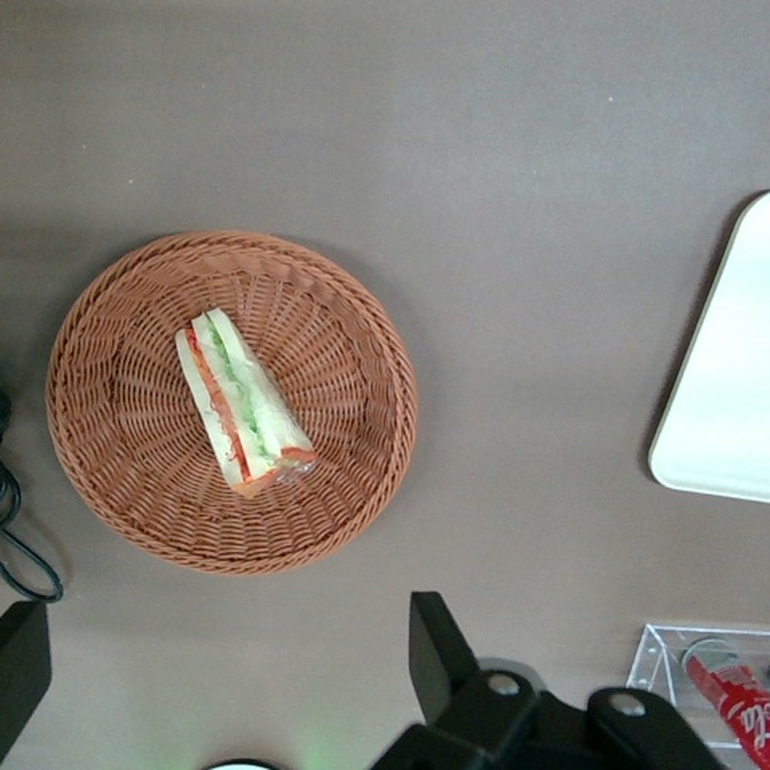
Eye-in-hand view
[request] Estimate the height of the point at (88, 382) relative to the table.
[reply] about 0.031 m
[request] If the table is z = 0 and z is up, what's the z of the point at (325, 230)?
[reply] about 0.000 m
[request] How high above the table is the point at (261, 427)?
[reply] about 0.108 m
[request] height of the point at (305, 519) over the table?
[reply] about 0.031 m
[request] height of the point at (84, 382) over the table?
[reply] about 0.035 m
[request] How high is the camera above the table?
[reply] about 0.514 m
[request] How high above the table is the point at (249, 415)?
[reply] about 0.099 m
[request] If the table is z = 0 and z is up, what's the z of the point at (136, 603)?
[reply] about 0.000 m
